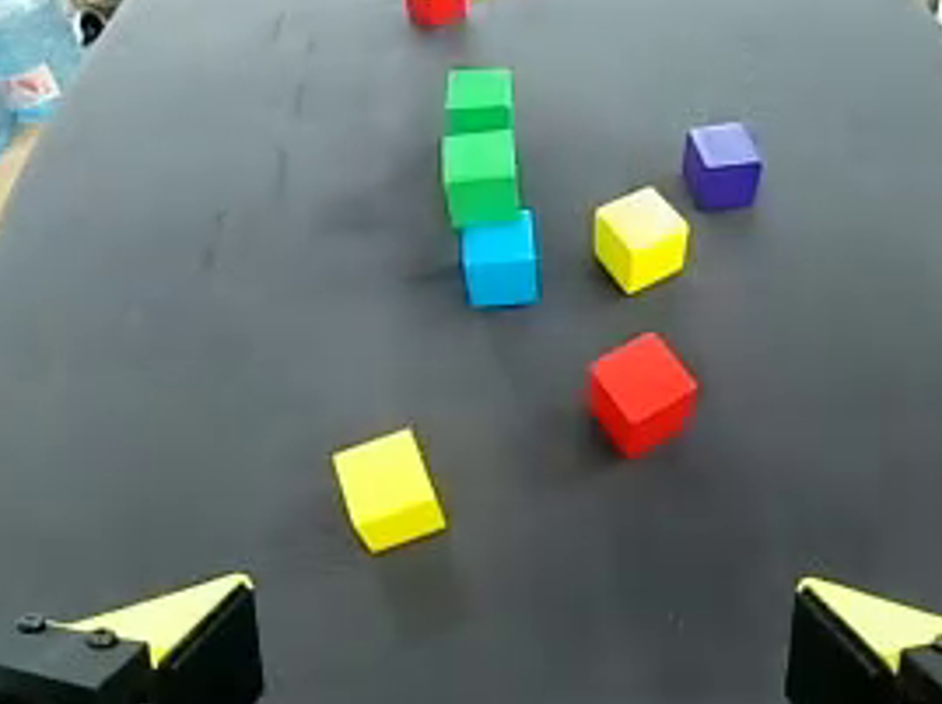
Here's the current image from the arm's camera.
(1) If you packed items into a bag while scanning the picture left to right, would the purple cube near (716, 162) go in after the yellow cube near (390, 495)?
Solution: yes
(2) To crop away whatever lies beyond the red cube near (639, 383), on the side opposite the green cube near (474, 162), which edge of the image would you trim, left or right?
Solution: right
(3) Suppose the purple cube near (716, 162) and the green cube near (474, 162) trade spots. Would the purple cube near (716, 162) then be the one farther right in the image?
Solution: no
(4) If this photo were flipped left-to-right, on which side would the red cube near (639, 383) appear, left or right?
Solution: left
